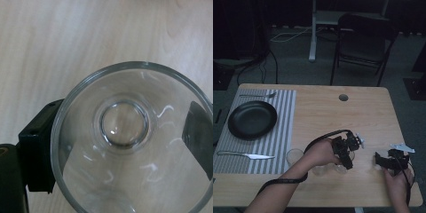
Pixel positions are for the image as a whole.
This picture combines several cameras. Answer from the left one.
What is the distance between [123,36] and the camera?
181 mm

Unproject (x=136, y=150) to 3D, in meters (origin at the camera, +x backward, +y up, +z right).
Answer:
(-0.163, -0.038, 0.025)

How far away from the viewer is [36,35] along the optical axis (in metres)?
0.187

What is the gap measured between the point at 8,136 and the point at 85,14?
0.456ft

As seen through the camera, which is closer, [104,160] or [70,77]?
[104,160]

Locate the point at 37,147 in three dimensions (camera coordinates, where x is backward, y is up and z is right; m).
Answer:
(-0.071, -0.015, -0.025)

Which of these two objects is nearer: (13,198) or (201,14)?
(13,198)

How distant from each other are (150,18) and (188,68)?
60mm

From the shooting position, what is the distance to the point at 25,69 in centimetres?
18.7

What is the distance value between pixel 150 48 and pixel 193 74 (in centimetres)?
4.8

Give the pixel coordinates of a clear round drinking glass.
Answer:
(137, 143)

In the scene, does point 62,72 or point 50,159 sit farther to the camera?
point 62,72

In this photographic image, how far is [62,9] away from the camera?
0.185m

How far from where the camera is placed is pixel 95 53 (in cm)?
18.3

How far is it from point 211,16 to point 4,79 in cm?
20.6

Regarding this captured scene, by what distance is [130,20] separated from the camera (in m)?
0.181

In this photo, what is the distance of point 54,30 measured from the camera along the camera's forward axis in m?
0.186

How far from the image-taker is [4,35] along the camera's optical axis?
0.189 metres
